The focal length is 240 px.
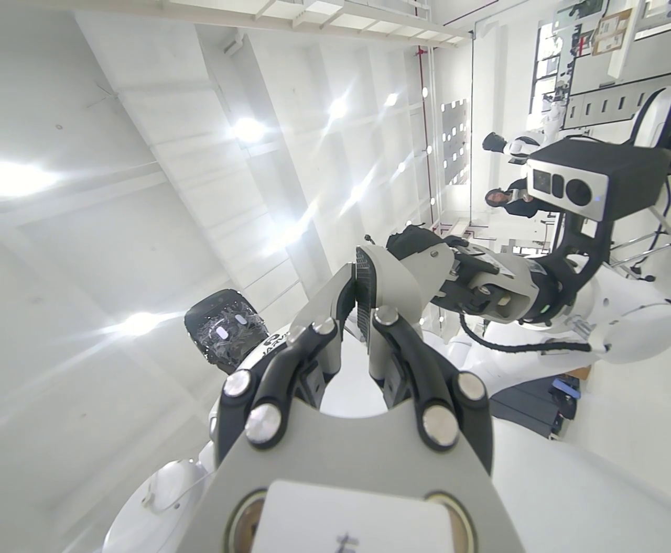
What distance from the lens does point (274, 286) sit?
4.438 metres

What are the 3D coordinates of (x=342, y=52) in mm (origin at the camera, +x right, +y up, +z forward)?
(-244, 3787, 4271)

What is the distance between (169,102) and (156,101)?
129 millimetres

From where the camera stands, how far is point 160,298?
333.8 centimetres

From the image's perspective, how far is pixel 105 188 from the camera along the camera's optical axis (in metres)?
2.799

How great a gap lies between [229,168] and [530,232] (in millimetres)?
7008

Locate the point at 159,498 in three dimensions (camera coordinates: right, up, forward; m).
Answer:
(-0.276, -0.337, 0.325)

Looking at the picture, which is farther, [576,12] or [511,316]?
[576,12]

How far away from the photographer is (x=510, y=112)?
5.640 m

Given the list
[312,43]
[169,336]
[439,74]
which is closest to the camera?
[169,336]

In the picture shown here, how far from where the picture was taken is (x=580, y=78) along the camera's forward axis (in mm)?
2594

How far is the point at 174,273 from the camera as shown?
3392 mm

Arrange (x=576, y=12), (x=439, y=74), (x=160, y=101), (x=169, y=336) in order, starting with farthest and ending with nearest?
1. (x=439, y=74)
2. (x=576, y=12)
3. (x=169, y=336)
4. (x=160, y=101)

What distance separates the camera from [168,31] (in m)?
2.686

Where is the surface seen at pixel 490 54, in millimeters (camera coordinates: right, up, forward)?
(3111, 4734, 5401)

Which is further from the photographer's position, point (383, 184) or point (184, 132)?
point (383, 184)

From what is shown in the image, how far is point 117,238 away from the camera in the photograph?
2.920 meters

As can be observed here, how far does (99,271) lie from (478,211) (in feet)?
26.461

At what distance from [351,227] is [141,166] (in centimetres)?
357.4

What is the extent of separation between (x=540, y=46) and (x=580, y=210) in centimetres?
744.8

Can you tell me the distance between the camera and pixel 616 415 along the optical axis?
8.211 ft

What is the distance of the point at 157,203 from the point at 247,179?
120.4 centimetres
